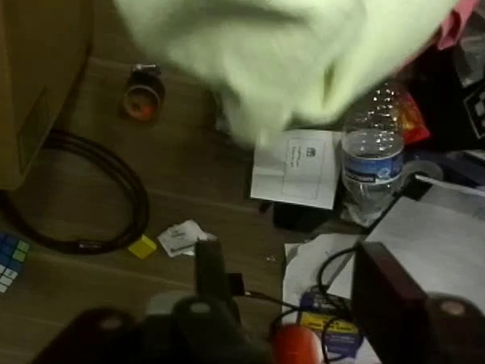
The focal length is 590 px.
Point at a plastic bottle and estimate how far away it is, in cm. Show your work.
Location: (372, 137)
Edge pixels: (342, 149), (402, 152)
Apparent size = √((402 − 342)² + (152 − 149)²) = 60 px
Actual size ≈ 6.3 cm
Depth = focal length × actual size / apparent size = 590 × 6.3 / 60 = 62.0 cm
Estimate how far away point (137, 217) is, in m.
0.818
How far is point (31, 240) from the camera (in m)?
0.877
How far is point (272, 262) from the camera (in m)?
0.848
